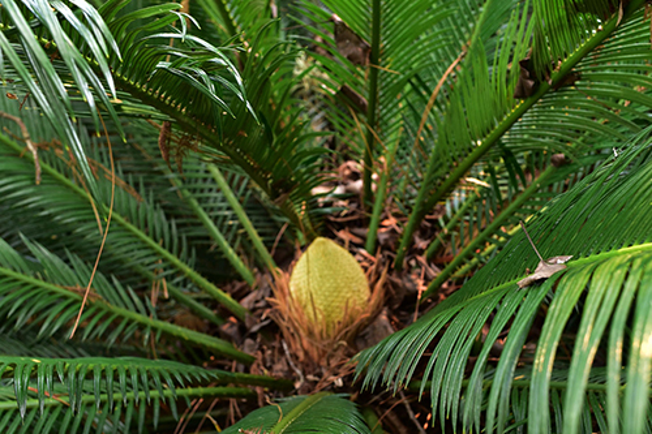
Measure how far the dry brown leaf seen at <545, 270> and the yellow cone seen at <329, 286> are from each other. Answer in meters.
0.67 m
What's the camera depth reading for the yellow cone seen at <329, 286> in meters?
1.49 m
distance from camera to the dry brown leaf seen at <545, 270> in meters?
0.90 m
